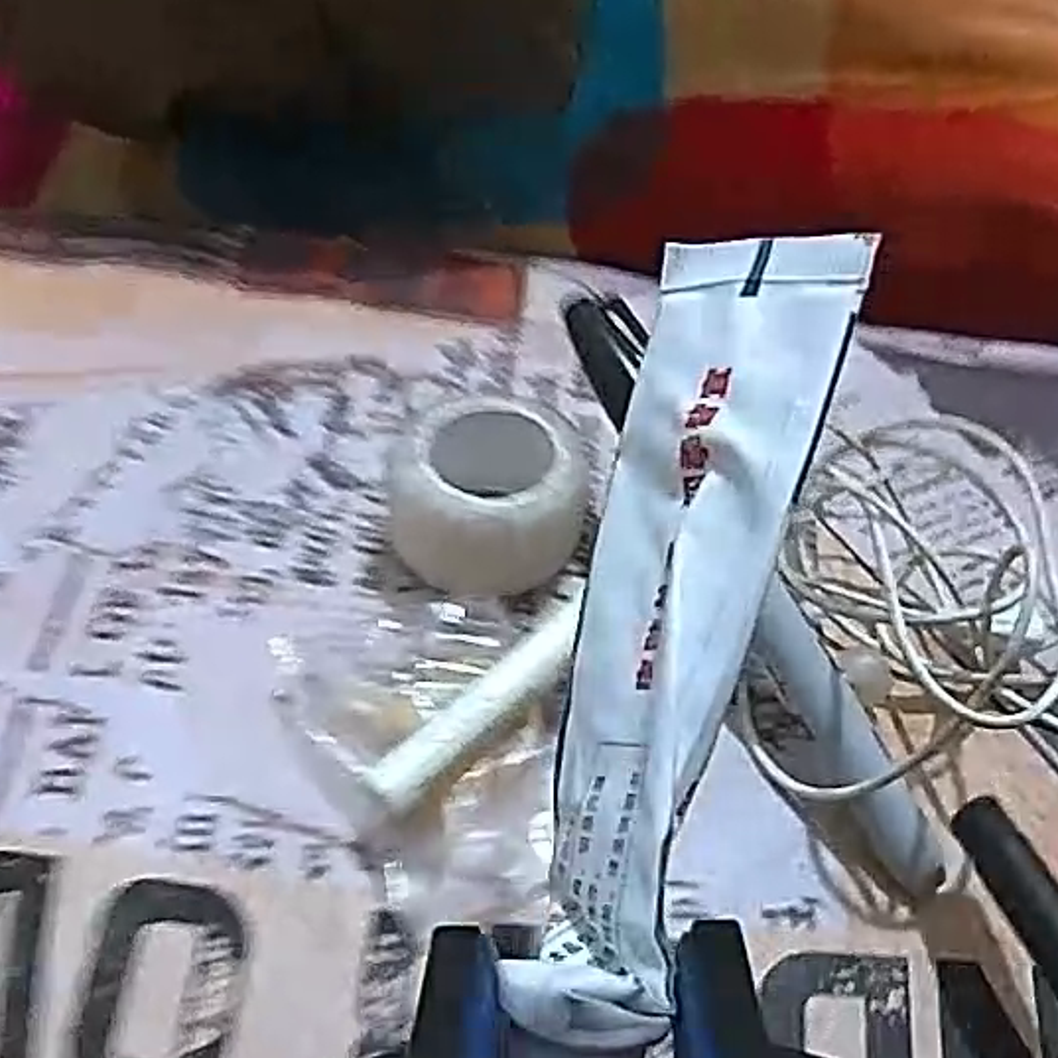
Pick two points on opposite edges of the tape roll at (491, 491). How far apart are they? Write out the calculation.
Physical span: about 4.0 cm
Opposite edges: (439, 591), (534, 412)
Span in pixels = sqrt((534 - 439)^2 + (591 - 412)^2) = 203 px
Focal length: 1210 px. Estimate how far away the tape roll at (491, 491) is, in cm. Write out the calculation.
Distance from the camera = focal length * physical span / span in pixels = 1210 * 4.0 / 203 = 23.8 cm
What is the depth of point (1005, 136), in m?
0.354
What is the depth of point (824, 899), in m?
0.207
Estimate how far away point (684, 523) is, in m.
0.124
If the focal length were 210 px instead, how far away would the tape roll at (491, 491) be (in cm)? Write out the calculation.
Distance from the camera = focal length * physical span / span in pixels = 210 * 4.0 / 203 = 4.1 cm
